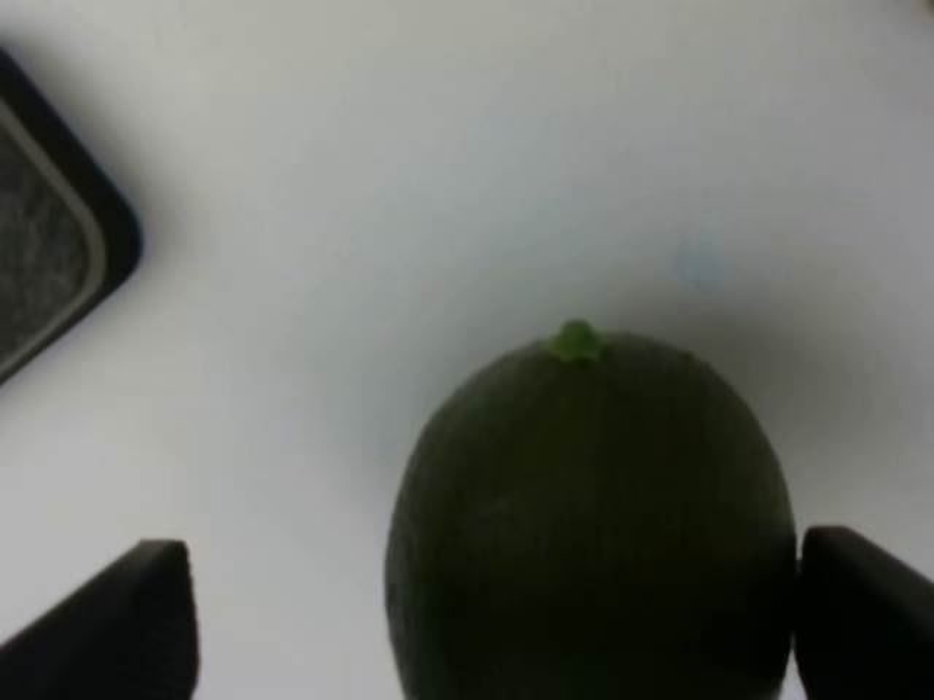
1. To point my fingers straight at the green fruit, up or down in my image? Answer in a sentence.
In the wrist camera frame, the gripper points at the green fruit by going up.
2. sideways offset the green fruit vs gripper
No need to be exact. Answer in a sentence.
Measured sideways from the fingers, the position of the green fruit is 1cm to the right.
